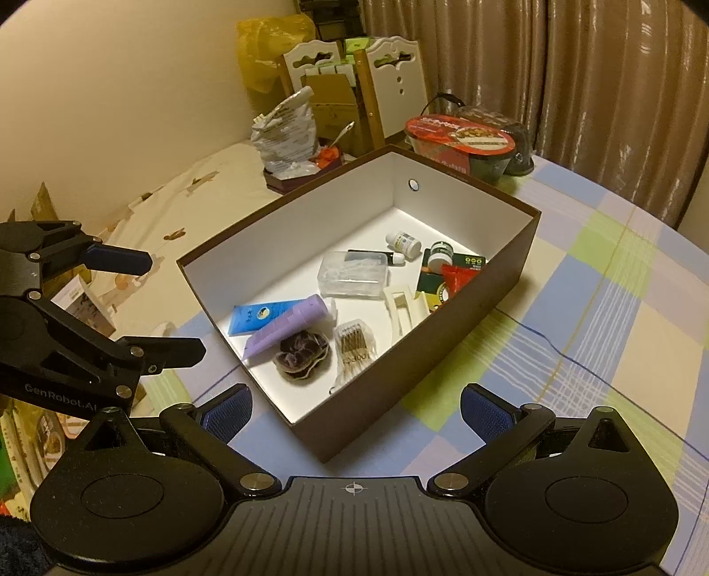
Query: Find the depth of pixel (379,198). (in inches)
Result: Around 19.6 in
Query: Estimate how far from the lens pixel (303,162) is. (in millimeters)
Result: Around 1109 mm
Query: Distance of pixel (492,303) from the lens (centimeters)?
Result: Around 36.9 cm
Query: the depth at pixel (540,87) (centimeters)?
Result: Around 105.7 cm
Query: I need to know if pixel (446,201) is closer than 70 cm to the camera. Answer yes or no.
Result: Yes
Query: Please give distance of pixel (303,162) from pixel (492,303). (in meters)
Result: Around 0.963 m
